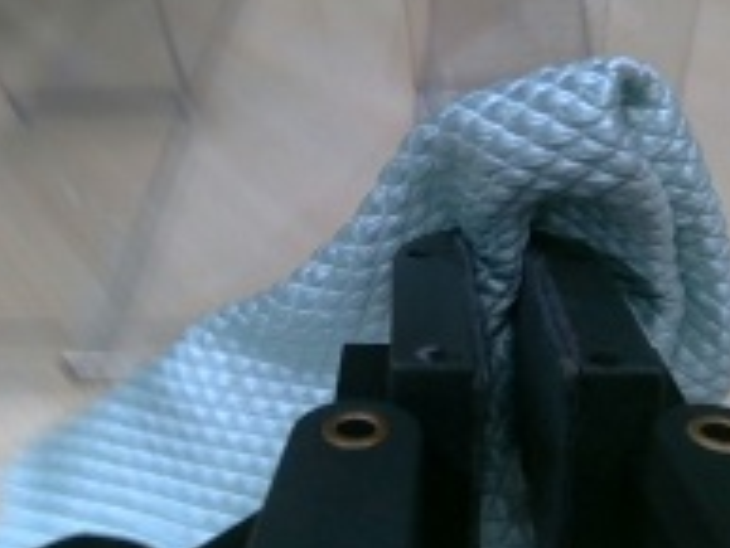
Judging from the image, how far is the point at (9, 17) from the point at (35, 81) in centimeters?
3.9

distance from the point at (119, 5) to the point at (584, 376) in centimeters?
21.4

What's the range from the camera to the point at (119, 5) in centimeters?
24.3

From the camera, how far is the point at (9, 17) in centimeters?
24.7

